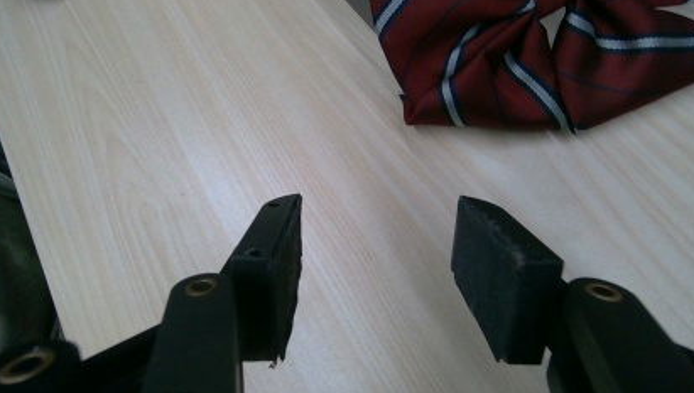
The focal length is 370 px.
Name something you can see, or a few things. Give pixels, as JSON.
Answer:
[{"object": "striped red bow tie", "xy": [524, 61]}]

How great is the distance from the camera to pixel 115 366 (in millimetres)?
60

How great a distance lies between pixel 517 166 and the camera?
0.549 feet

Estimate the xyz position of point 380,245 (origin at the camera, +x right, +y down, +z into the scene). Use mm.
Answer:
(16, 23, 172)

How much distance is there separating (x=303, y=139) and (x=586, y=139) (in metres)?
0.13

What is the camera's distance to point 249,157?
19.5cm

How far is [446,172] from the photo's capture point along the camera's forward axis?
173 millimetres

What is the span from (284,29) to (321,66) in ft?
0.11

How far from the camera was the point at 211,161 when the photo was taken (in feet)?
0.65

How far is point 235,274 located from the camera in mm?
70

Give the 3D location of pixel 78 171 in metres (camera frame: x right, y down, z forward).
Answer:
(-0.161, -0.015, 0.217)

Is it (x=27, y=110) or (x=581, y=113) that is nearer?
(x=581, y=113)

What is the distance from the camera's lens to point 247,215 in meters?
0.19

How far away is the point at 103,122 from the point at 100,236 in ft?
0.23

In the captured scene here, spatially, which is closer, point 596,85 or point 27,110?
point 596,85

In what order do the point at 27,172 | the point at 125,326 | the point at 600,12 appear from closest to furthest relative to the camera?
the point at 600,12
the point at 125,326
the point at 27,172

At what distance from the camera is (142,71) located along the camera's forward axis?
0.22 meters

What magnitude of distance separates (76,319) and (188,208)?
8.6 cm
